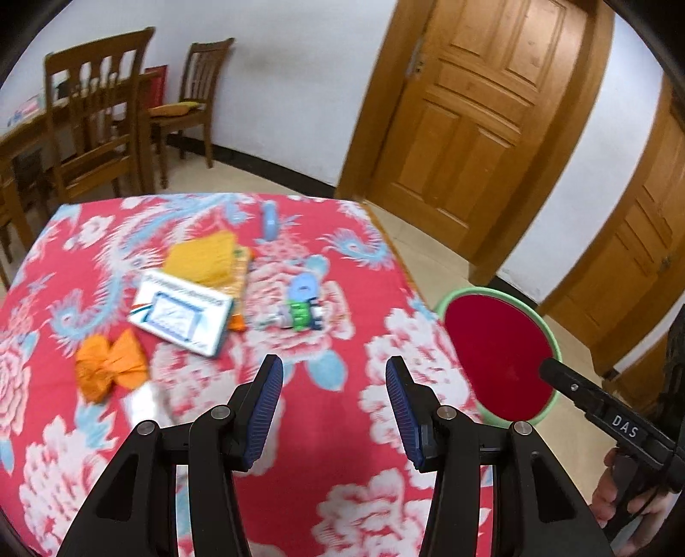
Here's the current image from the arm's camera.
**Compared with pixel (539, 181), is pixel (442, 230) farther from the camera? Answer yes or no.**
yes

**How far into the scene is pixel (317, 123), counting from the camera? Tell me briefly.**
Pixel (317, 123) is at a depth of 119.9 cm.

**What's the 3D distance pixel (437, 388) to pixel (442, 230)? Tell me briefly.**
distance from pixel (437, 388) to pixel (442, 230) is roughly 144.5 cm

